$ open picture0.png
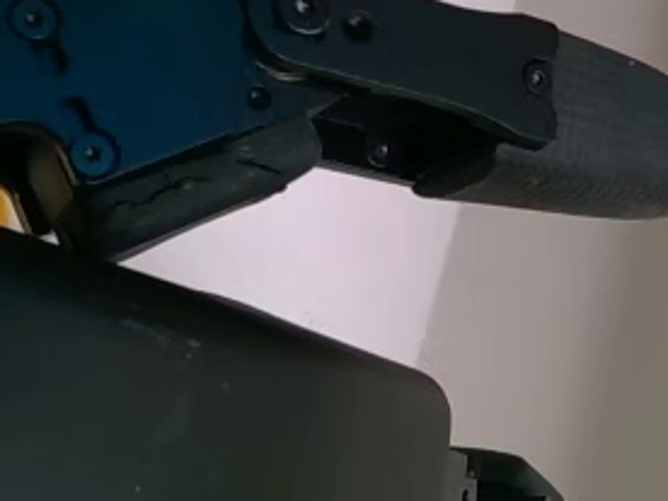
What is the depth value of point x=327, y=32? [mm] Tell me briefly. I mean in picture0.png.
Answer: 89 mm.
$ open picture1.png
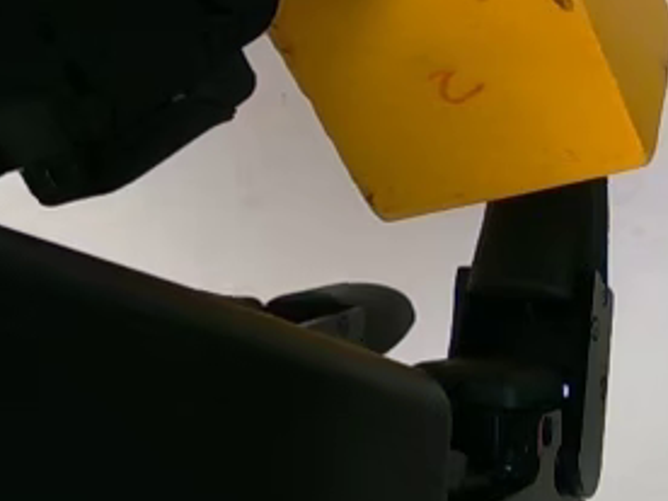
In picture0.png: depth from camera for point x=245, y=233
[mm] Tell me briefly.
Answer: About 421 mm.
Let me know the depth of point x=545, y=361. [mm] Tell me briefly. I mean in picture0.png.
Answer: 763 mm from the camera.
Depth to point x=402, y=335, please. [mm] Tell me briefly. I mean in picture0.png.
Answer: Estimated at 644 mm.
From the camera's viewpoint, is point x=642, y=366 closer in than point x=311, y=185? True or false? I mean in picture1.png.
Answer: false
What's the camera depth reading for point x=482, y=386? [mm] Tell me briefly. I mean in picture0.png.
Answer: 748 mm from the camera.
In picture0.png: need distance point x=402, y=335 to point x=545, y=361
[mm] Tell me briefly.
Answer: Looks like 173 mm.
